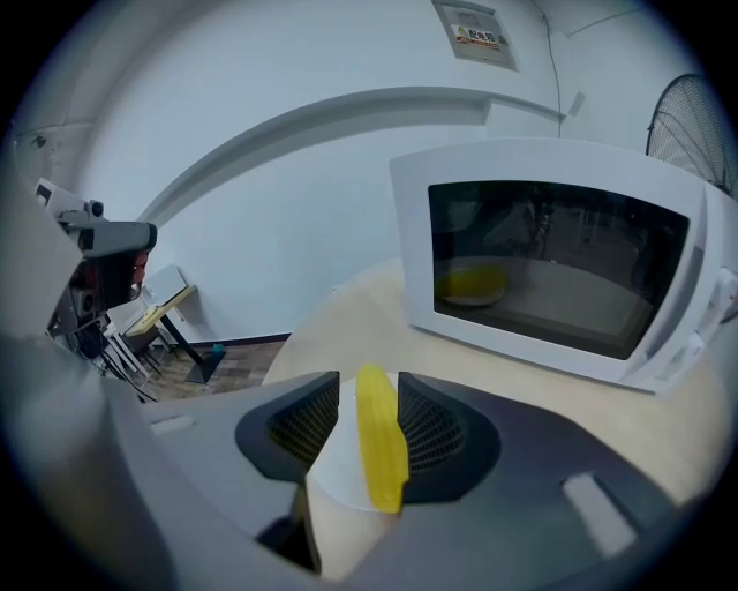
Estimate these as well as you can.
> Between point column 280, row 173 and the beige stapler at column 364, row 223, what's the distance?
No beige stapler visible
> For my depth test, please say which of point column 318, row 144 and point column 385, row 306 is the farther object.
Point column 318, row 144
